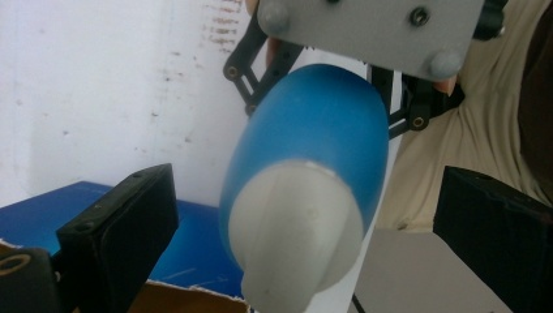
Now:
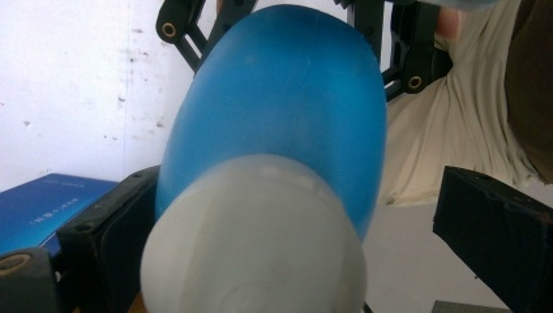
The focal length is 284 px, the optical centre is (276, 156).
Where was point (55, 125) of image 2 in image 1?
[90, 136]
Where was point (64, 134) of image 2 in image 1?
[98, 145]
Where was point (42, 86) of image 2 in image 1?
[83, 100]
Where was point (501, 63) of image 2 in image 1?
[513, 97]
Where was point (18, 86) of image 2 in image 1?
[63, 99]
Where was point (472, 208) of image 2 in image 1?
on the gripper
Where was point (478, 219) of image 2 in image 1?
on the gripper
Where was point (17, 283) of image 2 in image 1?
on the gripper
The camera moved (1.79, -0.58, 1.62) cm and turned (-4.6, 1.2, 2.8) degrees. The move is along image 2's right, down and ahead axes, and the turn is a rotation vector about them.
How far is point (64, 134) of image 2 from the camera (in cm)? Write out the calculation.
Match in image 1: (98, 145)
Lens distortion: small
Without the rotation = (98, 145) rotated by (4.6, -1.2, -2.8) degrees = (88, 131)
Parallax in x = 88 - 64 = 24 px
Pixels from centre = 88 - 276 = -188 px
Depth = (focal length * move right - pixels from centre * move ahead) / parallax = (284 * 1.79 - (-188) * 1.62) / 24 = (508.36 - (-304.56)) / 24 = 812.92 / 24 = 33.9 cm
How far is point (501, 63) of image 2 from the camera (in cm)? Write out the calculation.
Match in image 1: (513, 97)
Lens distortion: small
Without the rotation = (513, 97) rotated by (4.6, -1.2, -2.8) degrees = (504, 62)
Parallax in x = 504 - 501 = 3 px, too small to triangulate
Depth: about 36.9 cm
